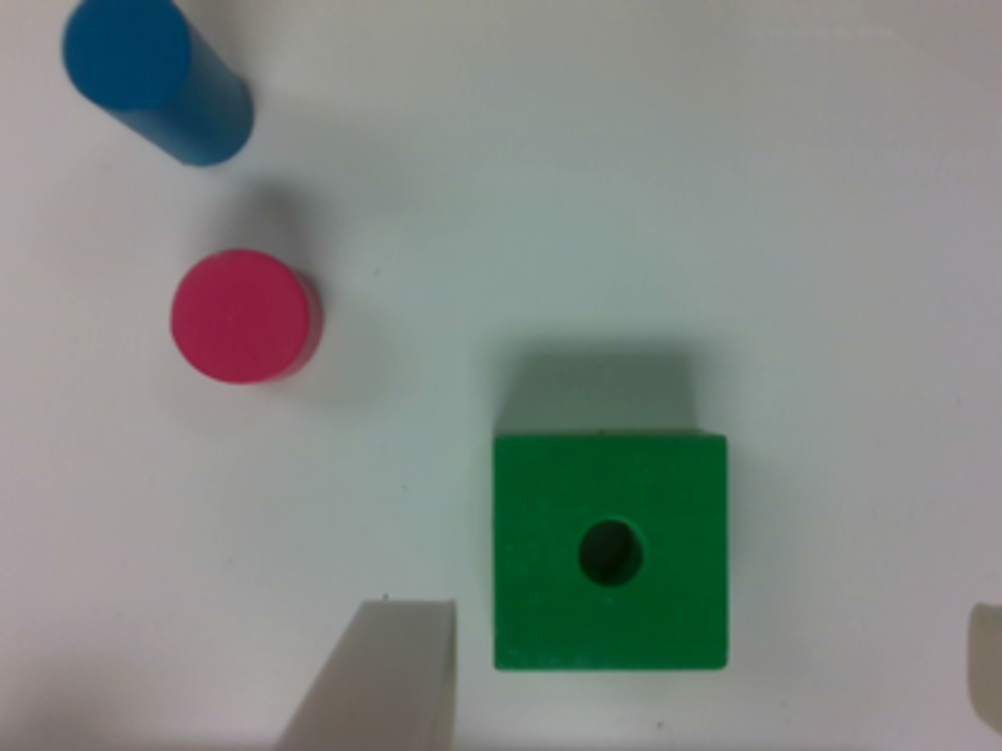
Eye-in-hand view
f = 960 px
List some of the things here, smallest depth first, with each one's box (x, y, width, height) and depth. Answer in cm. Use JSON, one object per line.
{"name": "blue cylinder", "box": [63, 0, 191, 166], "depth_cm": 21.3}
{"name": "red cylinder", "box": [172, 250, 151, 135], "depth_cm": 24.5}
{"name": "green cube", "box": [495, 432, 235, 238], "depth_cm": 27.0}

